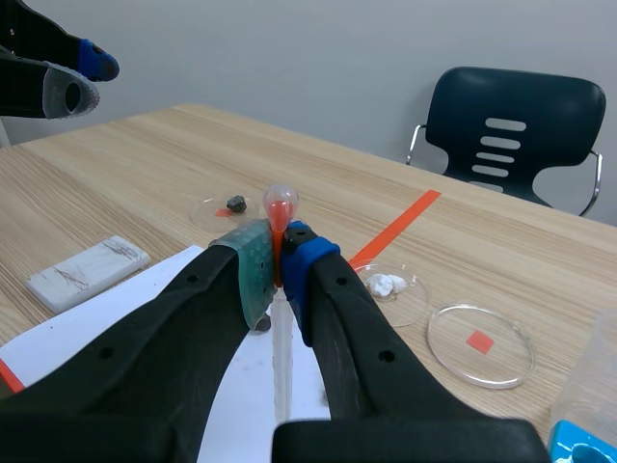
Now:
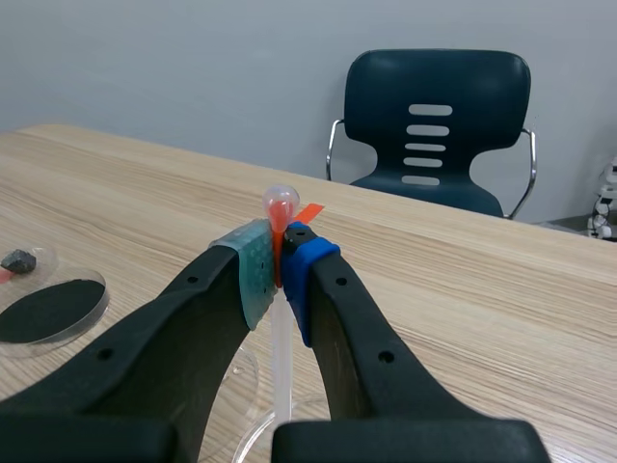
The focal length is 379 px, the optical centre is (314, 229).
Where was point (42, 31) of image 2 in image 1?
[185, 26]
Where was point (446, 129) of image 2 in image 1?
[518, 143]
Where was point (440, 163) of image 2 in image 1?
[506, 173]
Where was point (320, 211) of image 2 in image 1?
[439, 196]
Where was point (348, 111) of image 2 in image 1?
[431, 118]
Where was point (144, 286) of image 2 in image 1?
[327, 230]
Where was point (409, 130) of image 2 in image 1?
[482, 141]
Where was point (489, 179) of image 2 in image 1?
[550, 193]
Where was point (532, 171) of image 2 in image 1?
[595, 189]
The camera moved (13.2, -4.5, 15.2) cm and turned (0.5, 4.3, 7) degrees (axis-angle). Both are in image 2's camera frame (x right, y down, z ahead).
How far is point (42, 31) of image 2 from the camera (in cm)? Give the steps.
In image 1: (185, 26)
Lens distortion: small
With the camera's turn undone = (185, 26) rotated by (-0.5, -4.3, -7) degrees = (129, 43)
Disparity in x = 129 - 42 = 87 px
Pixels from centre = 129 - 314 = -185 px
Depth = (focal length * move right - pixels from centre * move ahead) / disparity = (379 * 13.2 - (-185) * 15.2) / 87 = (5002.8 - (-2812)) / 87 = 7814.8 / 87 = 89.8 cm
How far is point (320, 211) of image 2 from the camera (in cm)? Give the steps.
In image 1: (439, 196)
Lens distortion: small
With the camera's turn undone = (439, 196) rotated by (-0.5, -4.3, -7) degrees = (404, 187)
Disparity in x = 404 - 320 = 84 px
Pixels from centre = 404 - 314 = 90 px
Depth = (focal length * move right - pixels from centre * move ahead) / disparity = (379 * 13.2 - 90 * 15.2) / 84 = (5002.8 - 1368) / 84 = 3634.8 / 84 = 43.3 cm
